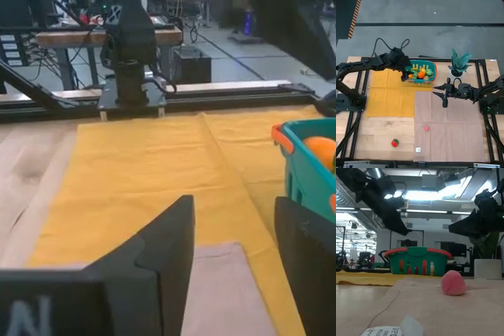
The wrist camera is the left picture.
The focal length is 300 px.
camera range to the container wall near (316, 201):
226 millimeters
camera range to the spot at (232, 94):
633 millimeters
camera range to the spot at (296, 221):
83 millimeters
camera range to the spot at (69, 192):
379 millimeters
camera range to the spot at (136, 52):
538 millimeters
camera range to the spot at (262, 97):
598 millimeters
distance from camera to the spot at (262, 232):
291 millimeters
